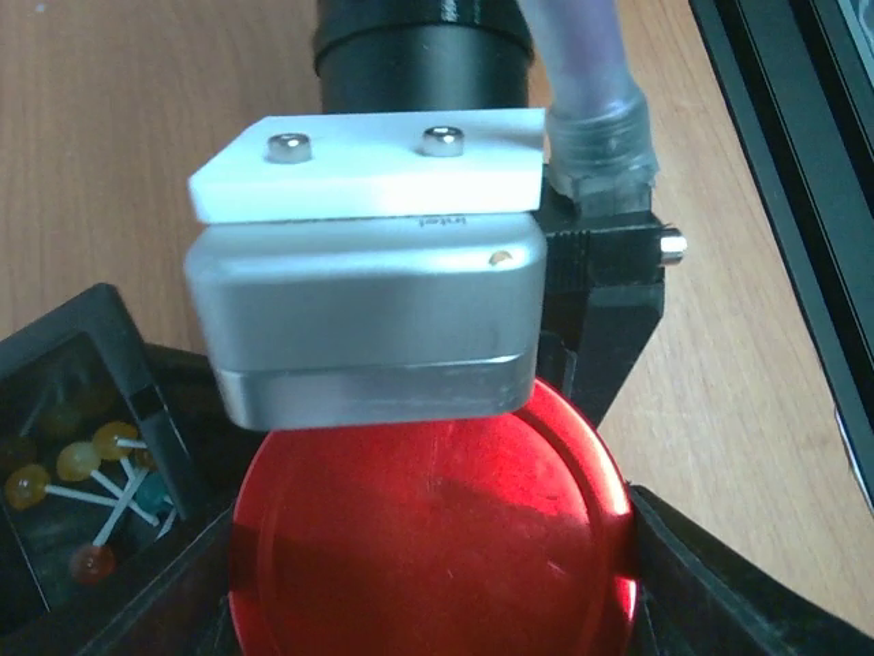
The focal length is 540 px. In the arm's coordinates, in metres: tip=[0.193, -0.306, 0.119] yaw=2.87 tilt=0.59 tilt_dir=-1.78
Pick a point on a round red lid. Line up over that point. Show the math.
Round red lid: at (469, 536)
Going straight down, the gripper lands at: (435, 523)
Gap right in the image ≈ 0.006 m
Gap up in the image ≈ 0.002 m
Image right, in the arm's axes = (cos(yaw), sin(yaw)) = (cos(2.87), sin(2.87)) = (-0.963, 0.268)
Image up, in the arm's axes = (-sin(yaw), cos(yaw)) = (-0.268, -0.963)
Move = gap right · image right + gap up · image up = 0.006 · (-0.963, 0.268) + 0.002 · (-0.268, -0.963) = (-0.006, 0.000) m
Goal = tip + move = (0.193, -0.306) + (-0.006, 0.000) = (0.187, -0.306) m
Length of the move = √((-0.006)² + 0.000²) = 0.006 m
Lined up already (within 0.02 m)? 0.006 < 0.02, so yes
